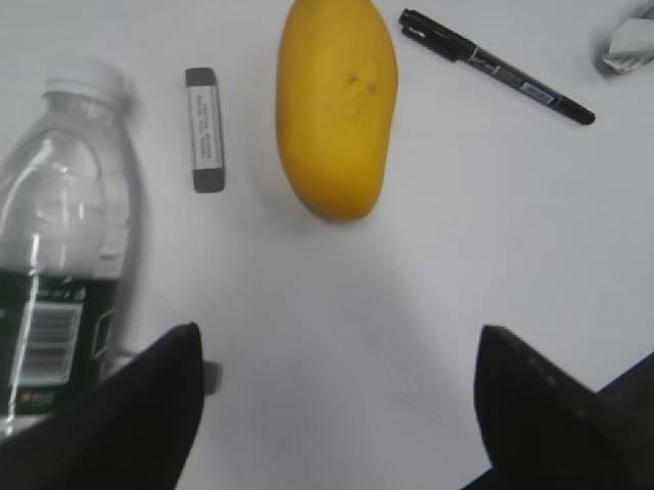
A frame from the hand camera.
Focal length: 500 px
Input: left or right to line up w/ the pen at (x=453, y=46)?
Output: Right.
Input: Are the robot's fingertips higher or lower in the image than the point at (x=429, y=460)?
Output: Higher.
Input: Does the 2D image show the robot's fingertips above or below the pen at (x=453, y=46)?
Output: Below.
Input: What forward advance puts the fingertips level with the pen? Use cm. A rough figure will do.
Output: About 22 cm.
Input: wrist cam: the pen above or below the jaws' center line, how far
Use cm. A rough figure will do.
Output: 7 cm up.
